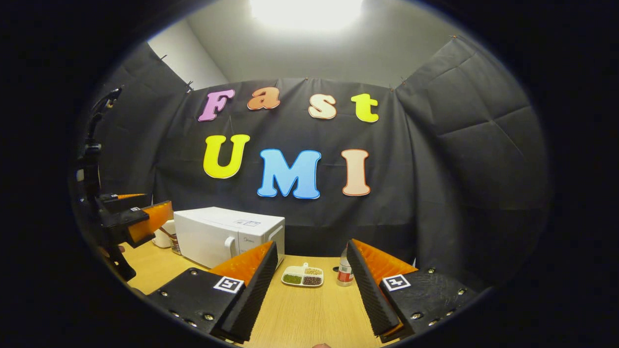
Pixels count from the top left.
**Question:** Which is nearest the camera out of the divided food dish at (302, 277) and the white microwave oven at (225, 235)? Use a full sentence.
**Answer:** Checking the divided food dish at (302, 277) against the white microwave oven at (225, 235), the one with less depth is the white microwave oven.

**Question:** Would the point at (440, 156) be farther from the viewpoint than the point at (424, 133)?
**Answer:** No

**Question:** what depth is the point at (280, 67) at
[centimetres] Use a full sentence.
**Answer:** The point at (280, 67) appears at a camera distance of 187.5 cm.

